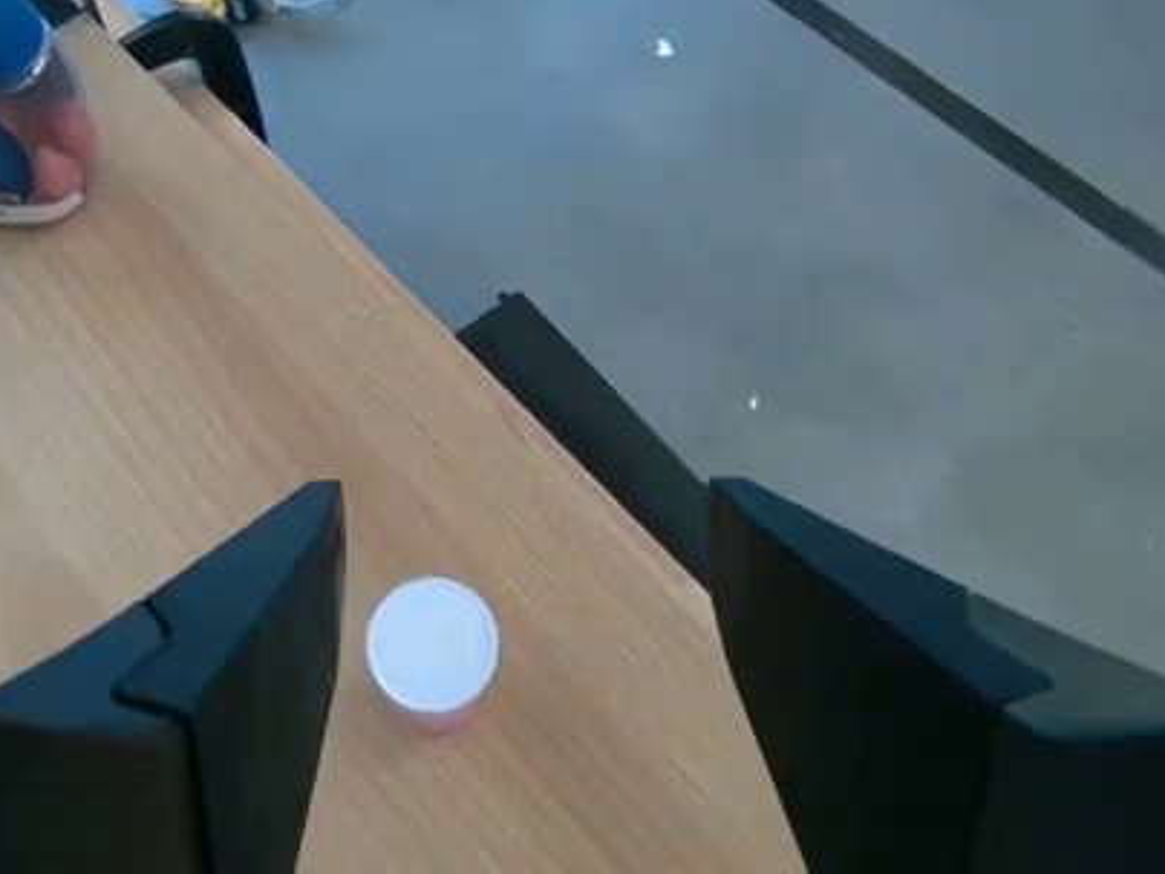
**Determine whether the white-capped pink bottle is narrower than 4 cm. (yes/no)**
yes

